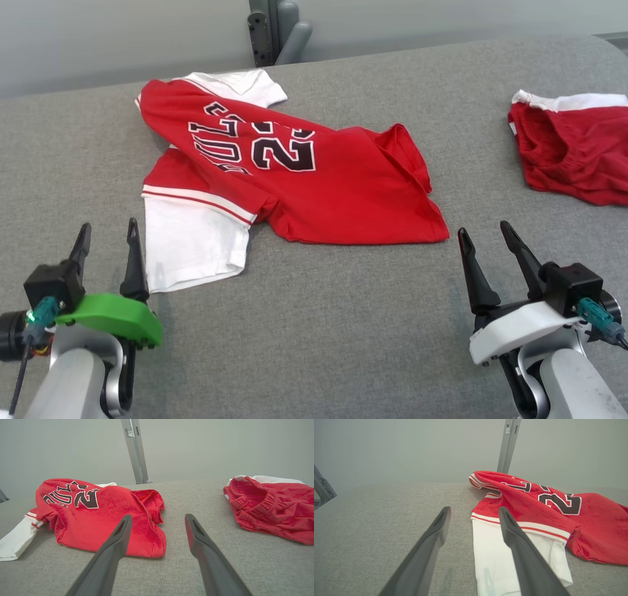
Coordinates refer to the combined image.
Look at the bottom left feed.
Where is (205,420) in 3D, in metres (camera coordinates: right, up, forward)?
(0.208, 0.373, 0.571)

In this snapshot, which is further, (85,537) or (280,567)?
(85,537)

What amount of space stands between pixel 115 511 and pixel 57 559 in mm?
122

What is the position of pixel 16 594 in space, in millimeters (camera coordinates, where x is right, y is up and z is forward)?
(-200, -123, 170)

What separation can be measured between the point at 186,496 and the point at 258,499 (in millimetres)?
137

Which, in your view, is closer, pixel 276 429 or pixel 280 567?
pixel 280 567

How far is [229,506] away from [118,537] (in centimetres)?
25.3

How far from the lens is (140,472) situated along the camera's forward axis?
0.72 m

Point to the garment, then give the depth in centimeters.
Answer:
(103, 518), 26.7 centimeters

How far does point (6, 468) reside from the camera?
0.73 metres

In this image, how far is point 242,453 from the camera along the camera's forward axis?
63.5 cm

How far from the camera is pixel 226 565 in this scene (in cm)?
6.7

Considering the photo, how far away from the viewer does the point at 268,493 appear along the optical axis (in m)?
0.19

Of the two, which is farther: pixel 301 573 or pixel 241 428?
pixel 241 428

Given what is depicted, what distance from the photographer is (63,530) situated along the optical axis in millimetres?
241

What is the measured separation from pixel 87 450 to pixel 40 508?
1.724 feet

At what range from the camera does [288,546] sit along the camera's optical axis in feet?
0.61

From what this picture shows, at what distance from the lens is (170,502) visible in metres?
0.30
